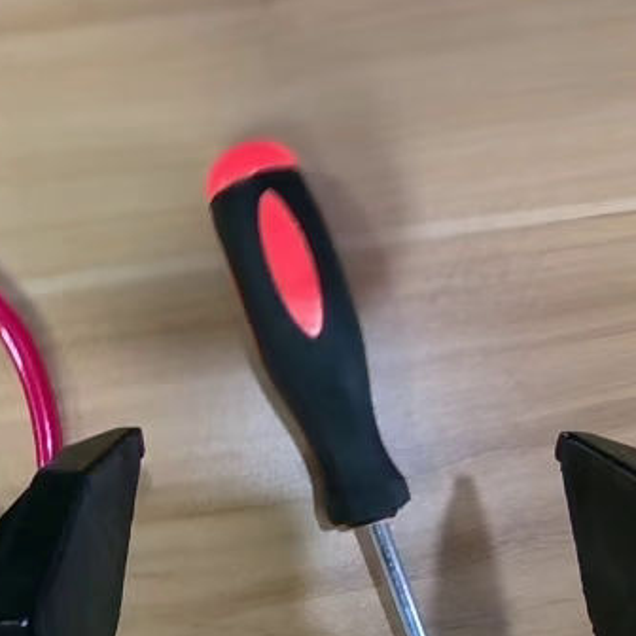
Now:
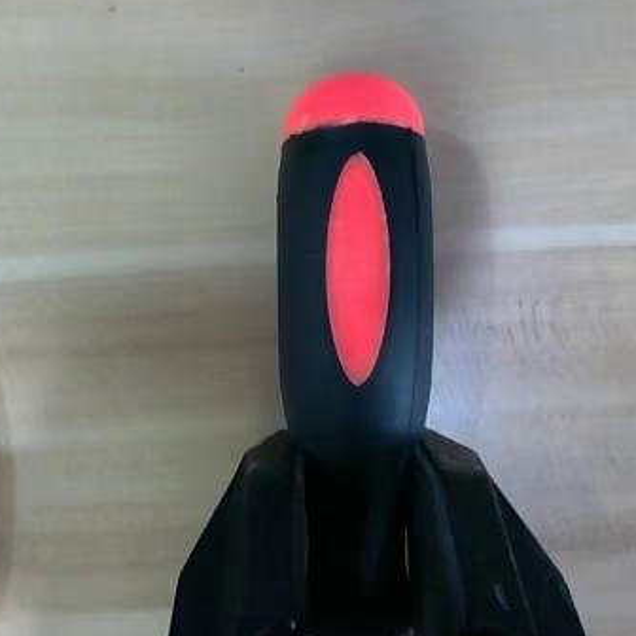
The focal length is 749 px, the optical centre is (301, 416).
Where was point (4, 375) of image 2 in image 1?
[72, 358]
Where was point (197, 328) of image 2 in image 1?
[209, 312]
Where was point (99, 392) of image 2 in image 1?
[141, 364]
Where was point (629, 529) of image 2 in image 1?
[538, 430]
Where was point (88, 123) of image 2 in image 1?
[119, 177]
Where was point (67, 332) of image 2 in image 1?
[115, 323]
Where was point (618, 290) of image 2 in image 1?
[510, 260]
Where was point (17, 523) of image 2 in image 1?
hidden
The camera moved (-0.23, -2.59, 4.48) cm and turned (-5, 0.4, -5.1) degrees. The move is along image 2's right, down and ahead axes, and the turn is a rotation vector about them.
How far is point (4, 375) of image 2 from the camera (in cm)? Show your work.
In image 1: (72, 358)
Lens distortion: small
Corrected for the turn = (72, 358) rotated by (5, -0.4, 5.1) degrees = (73, 271)
Parallax in y = 271 - 375 = -104 px
Pixels from centre = 271 - 416 = -145 px
Depth = (focal length * move down - pixels from centre * move ahead) / parallax = (749 * (-2.59) - (-145) * 4.48) / (-104) = (-1939.91 - (-649.6)) / (-104) = -1290.31 / (-104) = 12.4 cm
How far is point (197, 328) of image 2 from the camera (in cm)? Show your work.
In image 1: (209, 312)
Lens distortion: small
Corrected for the turn = (209, 312) rotated by (5, -0.4, 5.1) degrees = (215, 236)
Parallax in y = 236 - 328 = -92 px
Pixels from centre = 236 - 416 = -180 px
Depth = (focal length * move down - pixels from centre * move ahead) / parallax = (749 * (-2.59) - (-180) * 4.48) / (-92) = (-1939.91 - (-806.4)) / (-92) = -1133.51 / (-92) = 12.3 cm
